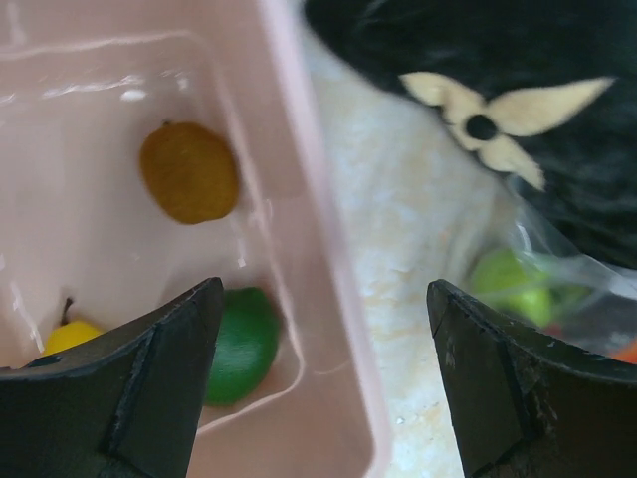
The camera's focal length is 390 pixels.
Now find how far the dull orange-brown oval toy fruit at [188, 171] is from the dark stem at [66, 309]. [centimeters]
13.1cm
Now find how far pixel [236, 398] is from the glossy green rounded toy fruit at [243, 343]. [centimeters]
4.2cm
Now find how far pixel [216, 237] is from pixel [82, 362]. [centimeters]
23.0cm
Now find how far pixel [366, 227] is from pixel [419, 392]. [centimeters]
17.9cm
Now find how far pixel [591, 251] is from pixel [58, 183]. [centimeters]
44.5cm
